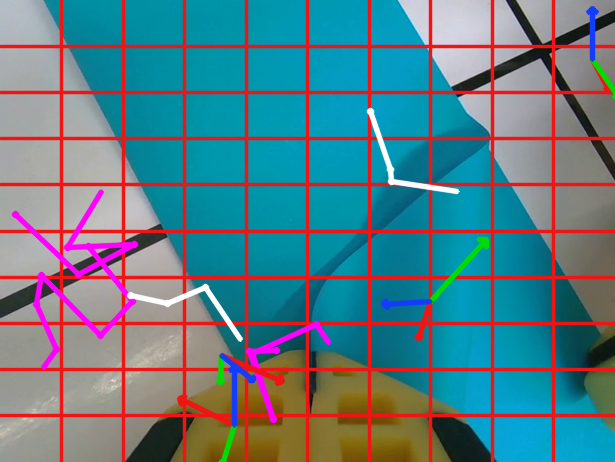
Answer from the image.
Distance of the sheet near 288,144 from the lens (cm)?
10.4
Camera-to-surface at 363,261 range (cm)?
10.0
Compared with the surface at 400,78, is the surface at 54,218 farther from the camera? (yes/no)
No
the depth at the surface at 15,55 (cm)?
9.7
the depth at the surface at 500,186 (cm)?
11.4
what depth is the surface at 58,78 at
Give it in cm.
9.8
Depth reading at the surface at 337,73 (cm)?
11.1
